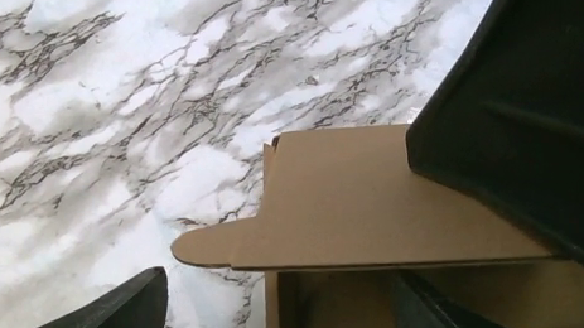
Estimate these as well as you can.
The side-to-side move that centers the gripper on the brown box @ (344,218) is eighteen millimetres right.
